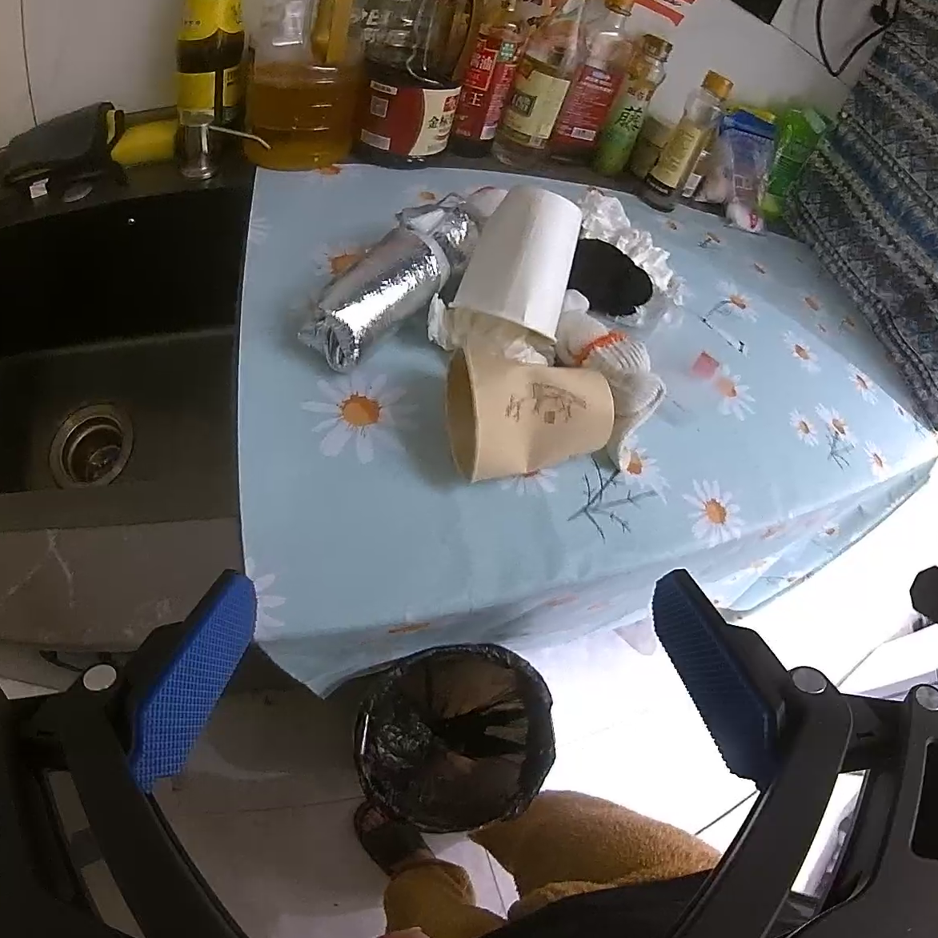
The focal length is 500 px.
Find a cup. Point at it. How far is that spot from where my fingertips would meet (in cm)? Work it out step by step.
Where the fingertips would meet: at (456, 567), depth ≈ 13.1 cm
Cup: at (515, 418), depth ≈ 26.0 cm
Forward = object depth − fingertip depth = 26.0 − 13.1 = 12.9 cm
Right of the fingertips ≈ 3.1 cm
Down from the fingertips ≈ -4.5 cm
Straight-line distance = √(forward² + right² + down²) = √(12.9² + 3.1² + (-4.5)²) = 14.0 cm
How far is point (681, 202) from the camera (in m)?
0.581
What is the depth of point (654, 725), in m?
1.024
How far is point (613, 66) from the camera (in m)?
0.424
